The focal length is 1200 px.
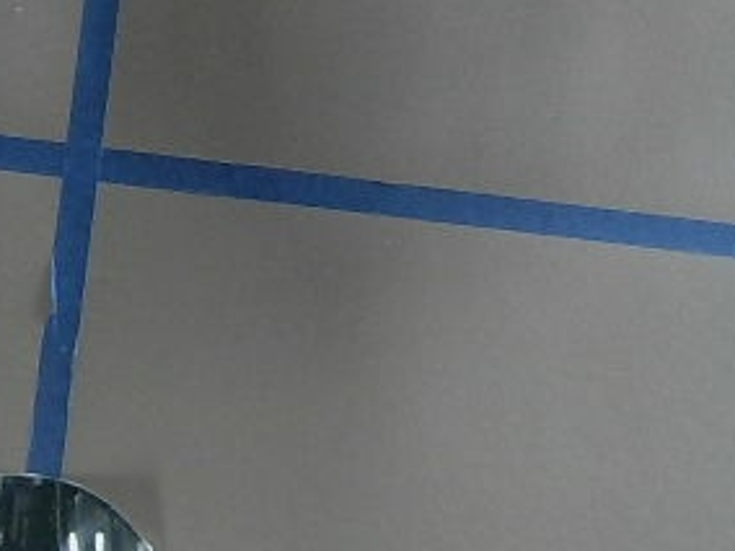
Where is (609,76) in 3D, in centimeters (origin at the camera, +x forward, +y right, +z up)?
(36.7, 7.2, 6.0)

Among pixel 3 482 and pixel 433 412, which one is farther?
pixel 433 412

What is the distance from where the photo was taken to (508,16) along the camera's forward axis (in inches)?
14.24

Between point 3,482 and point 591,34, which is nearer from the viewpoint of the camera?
point 3,482

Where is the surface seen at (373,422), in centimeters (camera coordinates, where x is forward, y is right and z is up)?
(34.7, 0.2, -4.3)

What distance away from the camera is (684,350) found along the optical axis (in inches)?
14.44

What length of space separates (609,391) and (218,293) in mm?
119

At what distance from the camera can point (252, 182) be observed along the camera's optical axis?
0.34 meters

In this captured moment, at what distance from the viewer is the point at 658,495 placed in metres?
0.36

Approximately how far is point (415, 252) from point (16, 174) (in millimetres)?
117

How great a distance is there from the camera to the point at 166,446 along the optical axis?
0.34 meters

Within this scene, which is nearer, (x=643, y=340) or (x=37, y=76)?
(x=37, y=76)

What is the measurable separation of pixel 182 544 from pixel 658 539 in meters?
0.14

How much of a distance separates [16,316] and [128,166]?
0.174 feet

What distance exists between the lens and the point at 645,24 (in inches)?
14.56

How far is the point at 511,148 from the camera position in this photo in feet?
1.18

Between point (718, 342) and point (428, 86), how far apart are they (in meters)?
0.12

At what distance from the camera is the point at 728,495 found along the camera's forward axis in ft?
1.20

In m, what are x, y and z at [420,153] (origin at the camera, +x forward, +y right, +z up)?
(0.354, 0.015, 0.036)

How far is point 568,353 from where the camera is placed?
1.180 ft
